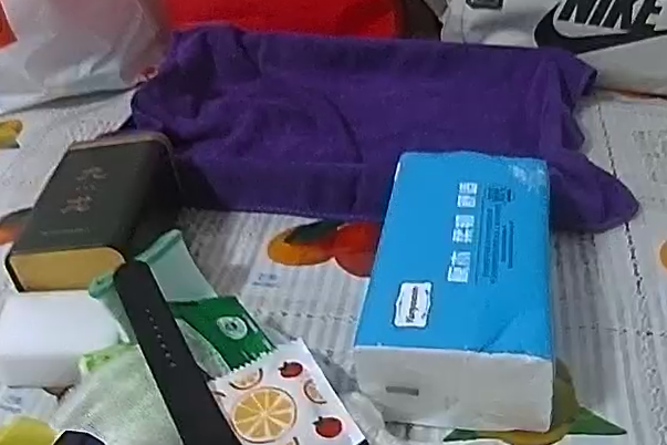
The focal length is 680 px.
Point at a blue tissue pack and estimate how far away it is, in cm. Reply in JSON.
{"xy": [455, 348], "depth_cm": 28.6}
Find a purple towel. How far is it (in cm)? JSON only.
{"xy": [289, 123], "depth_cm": 54.0}
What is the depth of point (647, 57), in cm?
54.6
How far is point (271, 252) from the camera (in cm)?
42.8
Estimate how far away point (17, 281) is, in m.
0.35
